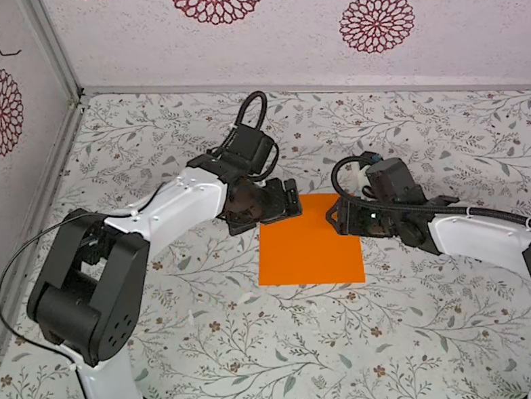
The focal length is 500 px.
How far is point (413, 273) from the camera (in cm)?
94.1
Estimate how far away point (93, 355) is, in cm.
49.0
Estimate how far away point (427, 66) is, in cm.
124.7
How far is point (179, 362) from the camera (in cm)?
83.7
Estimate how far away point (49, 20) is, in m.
1.106
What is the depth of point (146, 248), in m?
0.495
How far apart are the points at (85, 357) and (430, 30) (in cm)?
97.2
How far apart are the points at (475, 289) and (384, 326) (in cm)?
18.4
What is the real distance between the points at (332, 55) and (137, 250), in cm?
83.3
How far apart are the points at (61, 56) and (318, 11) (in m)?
0.607
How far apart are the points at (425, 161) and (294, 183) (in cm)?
37.4
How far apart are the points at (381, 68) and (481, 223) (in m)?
0.698
